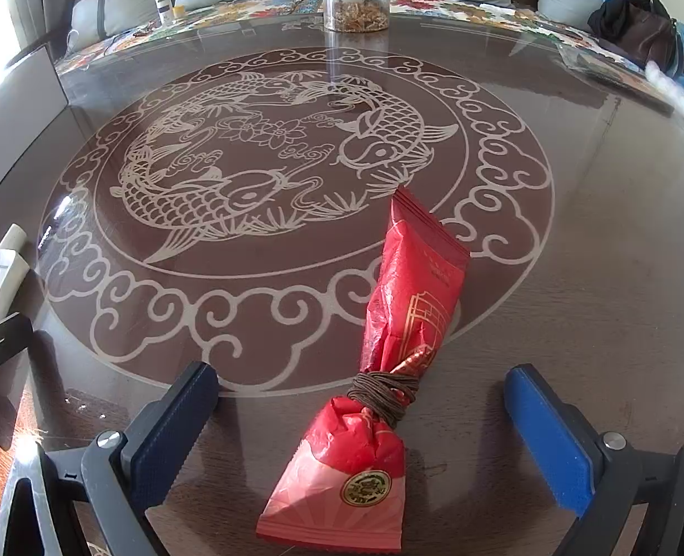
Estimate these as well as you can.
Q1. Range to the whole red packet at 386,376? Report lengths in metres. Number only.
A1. 0.094

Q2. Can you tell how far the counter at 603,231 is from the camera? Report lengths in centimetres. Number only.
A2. 14.8

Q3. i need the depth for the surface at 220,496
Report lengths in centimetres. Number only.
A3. 9.3

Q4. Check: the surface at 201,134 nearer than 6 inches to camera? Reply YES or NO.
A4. NO

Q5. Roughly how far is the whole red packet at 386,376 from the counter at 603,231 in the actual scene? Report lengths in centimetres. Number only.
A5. 15.2

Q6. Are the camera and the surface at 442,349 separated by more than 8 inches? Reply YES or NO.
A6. NO

